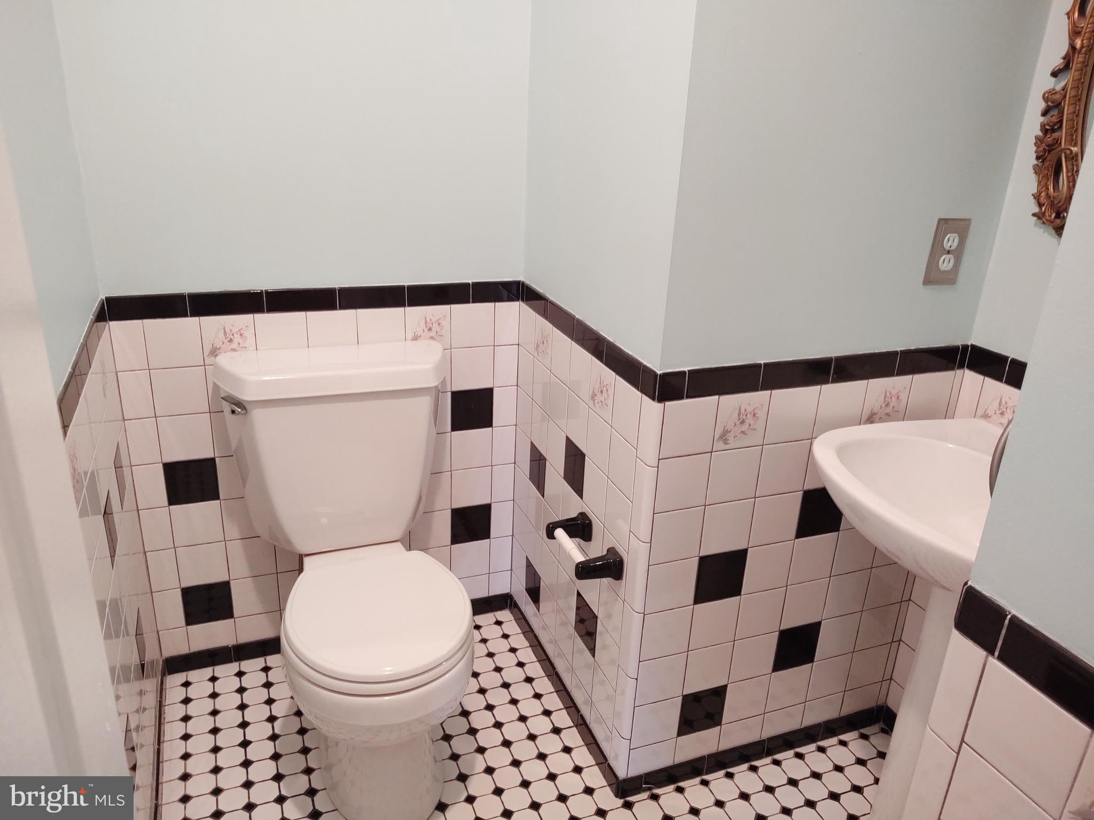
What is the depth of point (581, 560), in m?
1.694
